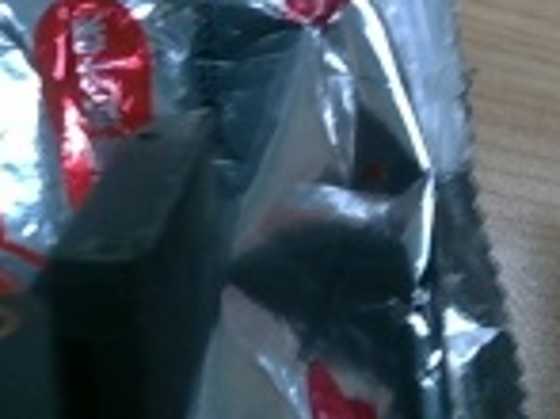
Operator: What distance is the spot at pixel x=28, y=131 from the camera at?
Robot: 99 mm.
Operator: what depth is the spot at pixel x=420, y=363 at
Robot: 79 mm.
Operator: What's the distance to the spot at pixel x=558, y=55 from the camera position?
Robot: About 126 mm from the camera.
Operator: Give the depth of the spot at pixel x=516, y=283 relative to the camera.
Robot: The depth is 114 mm.
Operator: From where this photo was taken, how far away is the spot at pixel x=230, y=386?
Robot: I'd estimate 87 mm.
